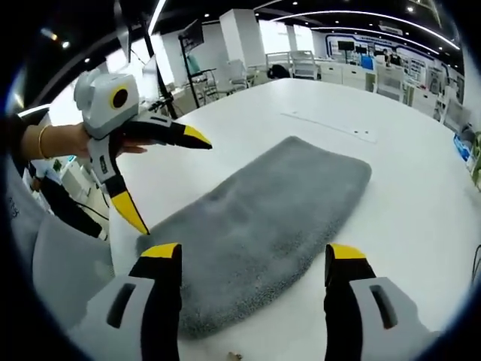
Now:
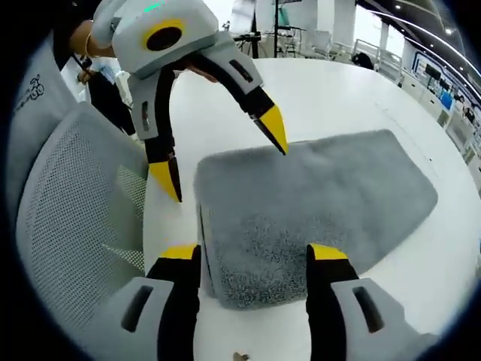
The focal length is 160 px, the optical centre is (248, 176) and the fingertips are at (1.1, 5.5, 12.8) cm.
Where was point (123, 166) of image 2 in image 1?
[95, 261]
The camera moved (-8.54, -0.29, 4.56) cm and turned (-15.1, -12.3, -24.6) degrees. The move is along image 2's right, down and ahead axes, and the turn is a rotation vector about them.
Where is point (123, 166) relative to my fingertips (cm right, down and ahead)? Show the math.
Match in image 1: (95, 261)
Lens distortion: too large to triangulate
Depth ≈ 19.0 cm
Right of the camera ≈ -19.2 cm
Down from the camera ≈ -1.4 cm
Offset = (right, down, depth) - fingertips = (-19.2, -1.4, 19.0) - (1.1, 5.5, 12.8) = (-20.3, -6.9, 6.2) cm
Between the fingers? no
